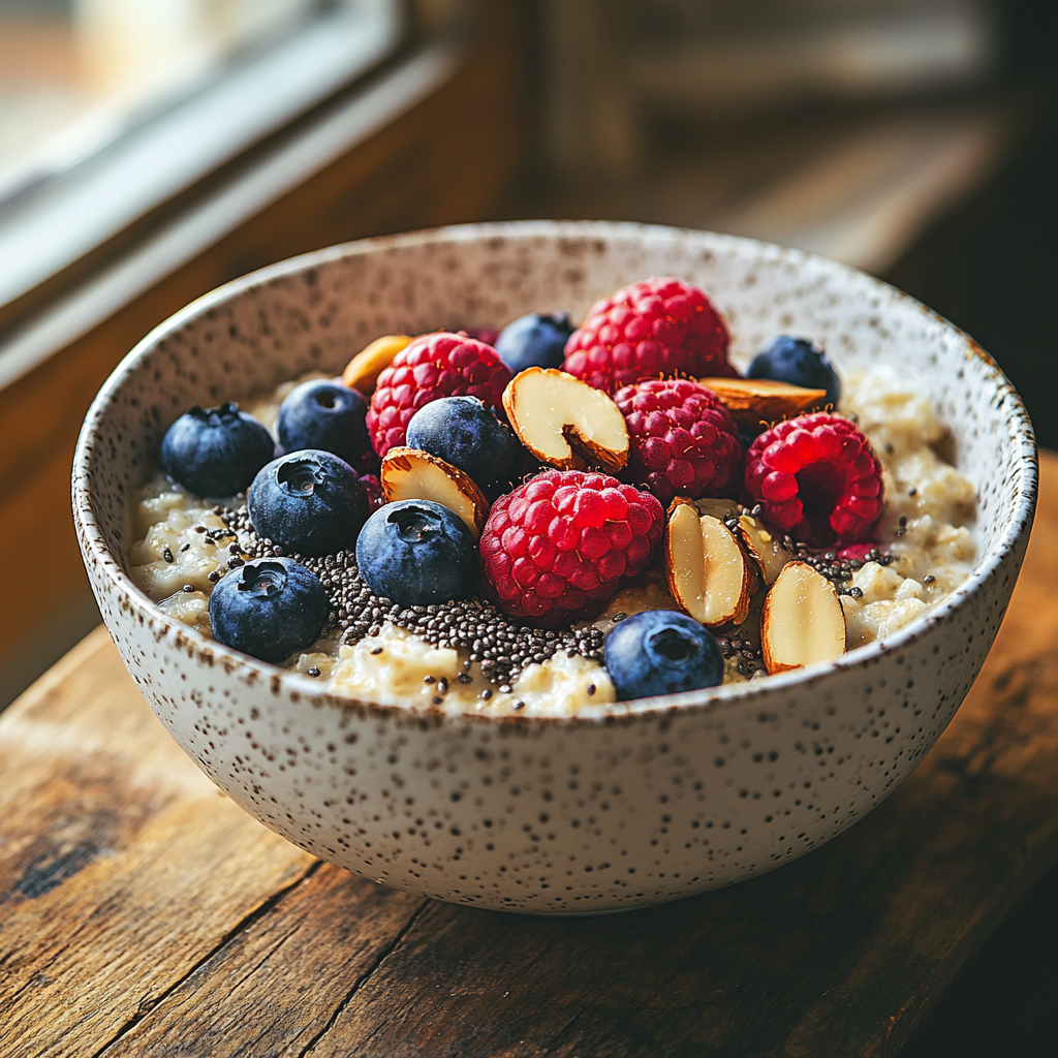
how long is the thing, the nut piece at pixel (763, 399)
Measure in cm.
2.0 centimeters or so.

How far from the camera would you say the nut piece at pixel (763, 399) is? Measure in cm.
Roughly 28.1 centimeters.

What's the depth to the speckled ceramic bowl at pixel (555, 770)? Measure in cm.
Estimated at 21.9 centimeters.

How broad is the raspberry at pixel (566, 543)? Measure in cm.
Looks like 2.0 centimeters.

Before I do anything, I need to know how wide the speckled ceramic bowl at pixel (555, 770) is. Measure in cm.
It measures about 12.0 centimeters.

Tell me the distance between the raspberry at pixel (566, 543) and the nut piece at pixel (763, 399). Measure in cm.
Just about 5.2 centimeters.

